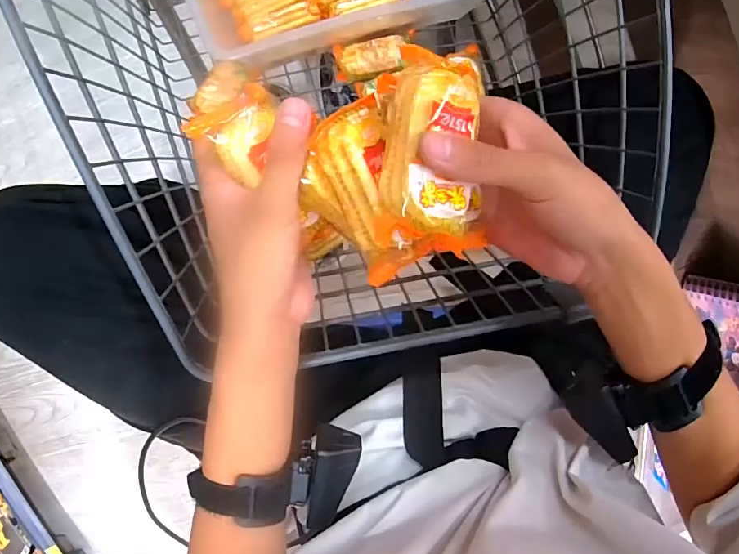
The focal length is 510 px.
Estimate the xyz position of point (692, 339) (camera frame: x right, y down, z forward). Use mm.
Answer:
(192, 27, 250)

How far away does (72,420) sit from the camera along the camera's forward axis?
1070 millimetres

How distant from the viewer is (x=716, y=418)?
249 mm

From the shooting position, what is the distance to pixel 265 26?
18.70 inches

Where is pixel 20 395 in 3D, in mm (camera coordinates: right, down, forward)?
(-893, 289, 1048)

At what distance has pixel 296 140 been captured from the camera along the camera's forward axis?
0.249 metres

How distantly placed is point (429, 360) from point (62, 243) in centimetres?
30.8

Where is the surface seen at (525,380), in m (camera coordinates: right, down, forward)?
(0.136, 0.084, 0.412)

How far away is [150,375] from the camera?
0.365 meters

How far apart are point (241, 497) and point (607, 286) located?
240mm

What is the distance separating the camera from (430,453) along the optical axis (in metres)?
0.364

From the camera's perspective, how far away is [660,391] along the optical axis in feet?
0.859

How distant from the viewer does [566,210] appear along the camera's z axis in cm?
22.6

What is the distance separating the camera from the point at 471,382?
0.402m
